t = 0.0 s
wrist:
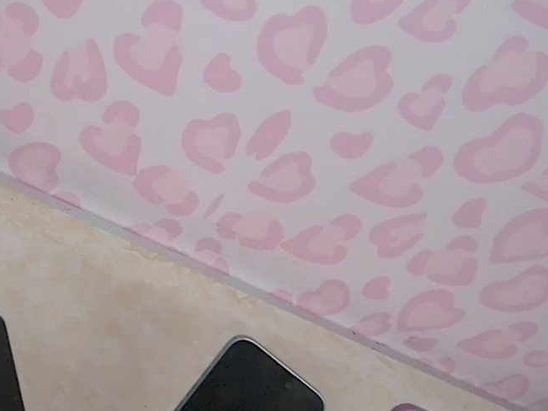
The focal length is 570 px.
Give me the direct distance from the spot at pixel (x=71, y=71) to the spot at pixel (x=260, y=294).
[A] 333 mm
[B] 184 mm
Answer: A
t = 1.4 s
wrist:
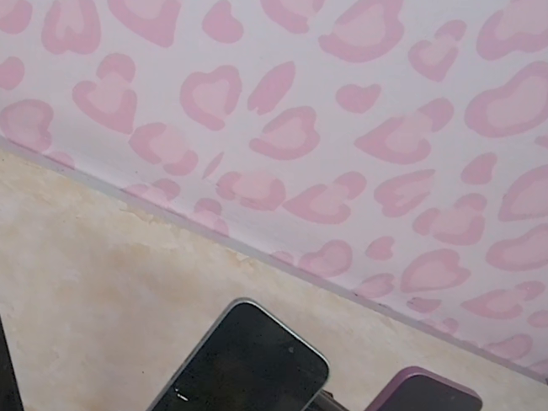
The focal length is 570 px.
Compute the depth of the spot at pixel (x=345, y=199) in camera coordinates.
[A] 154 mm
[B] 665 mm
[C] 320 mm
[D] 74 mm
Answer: B
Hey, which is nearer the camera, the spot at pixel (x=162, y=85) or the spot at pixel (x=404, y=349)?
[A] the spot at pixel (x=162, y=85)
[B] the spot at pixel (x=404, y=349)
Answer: A
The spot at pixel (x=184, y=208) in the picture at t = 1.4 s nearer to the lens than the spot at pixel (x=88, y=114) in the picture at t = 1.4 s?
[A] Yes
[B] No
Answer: B
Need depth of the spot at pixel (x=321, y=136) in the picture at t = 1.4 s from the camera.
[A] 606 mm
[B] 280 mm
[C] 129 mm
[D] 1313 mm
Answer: A
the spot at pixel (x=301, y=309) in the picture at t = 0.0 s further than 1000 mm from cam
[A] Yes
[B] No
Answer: B
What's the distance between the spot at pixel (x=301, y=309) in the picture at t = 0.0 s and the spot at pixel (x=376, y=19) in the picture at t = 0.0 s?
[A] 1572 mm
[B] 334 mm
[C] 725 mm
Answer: B
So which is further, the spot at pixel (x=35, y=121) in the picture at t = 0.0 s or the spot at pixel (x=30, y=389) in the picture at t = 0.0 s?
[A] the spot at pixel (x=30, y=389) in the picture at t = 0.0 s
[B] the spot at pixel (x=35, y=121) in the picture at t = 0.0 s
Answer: B
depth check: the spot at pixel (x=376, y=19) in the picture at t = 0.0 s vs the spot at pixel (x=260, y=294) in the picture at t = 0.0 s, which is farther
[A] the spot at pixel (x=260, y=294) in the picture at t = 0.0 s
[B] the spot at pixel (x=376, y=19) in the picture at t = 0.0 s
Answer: A
